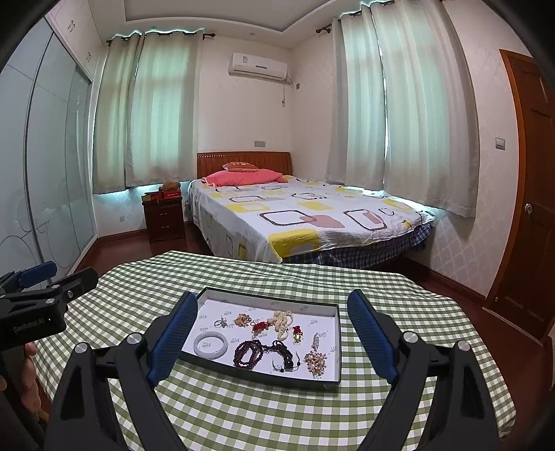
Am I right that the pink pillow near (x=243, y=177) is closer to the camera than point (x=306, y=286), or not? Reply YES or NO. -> NO
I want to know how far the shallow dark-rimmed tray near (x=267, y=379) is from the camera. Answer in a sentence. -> The shallow dark-rimmed tray near (x=267, y=379) is at a depth of 29 cm.
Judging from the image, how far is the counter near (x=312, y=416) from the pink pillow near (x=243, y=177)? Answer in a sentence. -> Between the counter near (x=312, y=416) and the pink pillow near (x=243, y=177), the distance is 228 cm.
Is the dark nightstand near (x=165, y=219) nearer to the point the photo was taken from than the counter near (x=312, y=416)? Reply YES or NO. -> NO
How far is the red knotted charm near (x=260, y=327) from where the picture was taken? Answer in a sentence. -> The red knotted charm near (x=260, y=327) sits 43 cm from the camera.
